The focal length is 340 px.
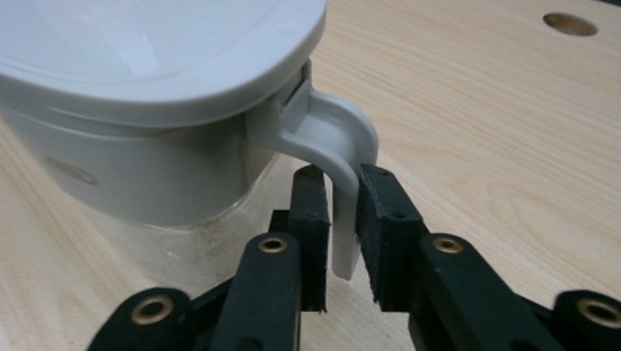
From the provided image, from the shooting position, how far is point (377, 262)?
7.9 centimetres

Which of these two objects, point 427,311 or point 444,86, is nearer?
point 427,311

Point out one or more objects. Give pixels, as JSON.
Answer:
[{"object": "white lidded cup", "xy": [137, 83]}]

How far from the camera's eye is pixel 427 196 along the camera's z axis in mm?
192

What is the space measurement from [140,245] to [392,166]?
0.143 meters

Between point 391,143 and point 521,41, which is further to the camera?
point 521,41

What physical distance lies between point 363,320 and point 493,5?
36.1cm

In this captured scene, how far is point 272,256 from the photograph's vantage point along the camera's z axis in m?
0.067

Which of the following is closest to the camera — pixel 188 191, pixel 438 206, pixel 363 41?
pixel 188 191

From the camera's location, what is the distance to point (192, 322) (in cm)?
6.1

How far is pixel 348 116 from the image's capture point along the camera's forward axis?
10.2 centimetres

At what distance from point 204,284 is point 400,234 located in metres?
0.109

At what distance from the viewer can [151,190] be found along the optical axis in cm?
7.9

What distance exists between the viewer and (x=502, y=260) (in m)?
0.168

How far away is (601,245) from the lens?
176 mm

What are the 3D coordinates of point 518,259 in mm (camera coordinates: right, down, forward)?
(103, 42, 169)

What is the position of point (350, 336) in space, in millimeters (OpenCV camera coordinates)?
(17, 68, 144)

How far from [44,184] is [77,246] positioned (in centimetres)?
5.1
